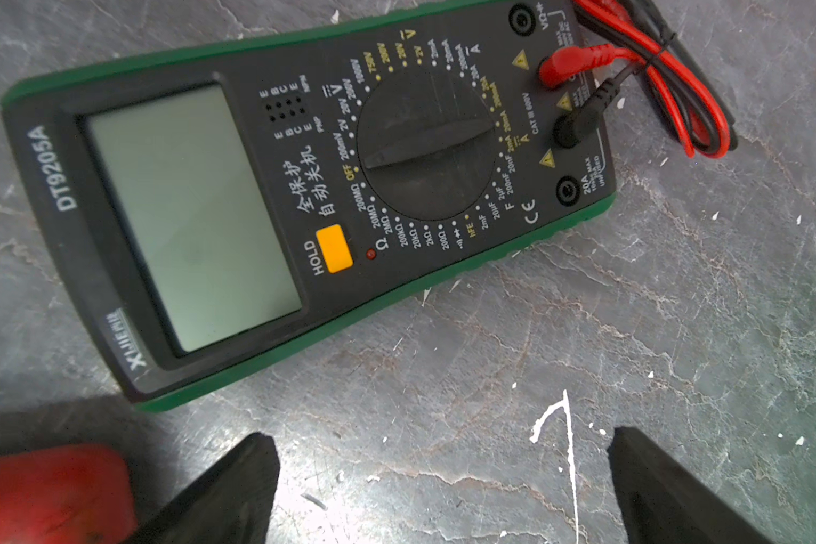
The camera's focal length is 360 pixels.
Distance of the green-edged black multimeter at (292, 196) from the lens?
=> From where the picture was taken, the green-edged black multimeter at (292, 196) is about 102 mm away.
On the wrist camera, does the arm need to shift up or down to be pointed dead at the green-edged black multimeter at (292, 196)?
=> In image space, the end effector points at the green-edged black multimeter at (292, 196) after moving up.
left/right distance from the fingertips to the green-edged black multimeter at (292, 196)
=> The sideways correction needed to align the end effector with the green-edged black multimeter at (292, 196) is 43 mm to the left.
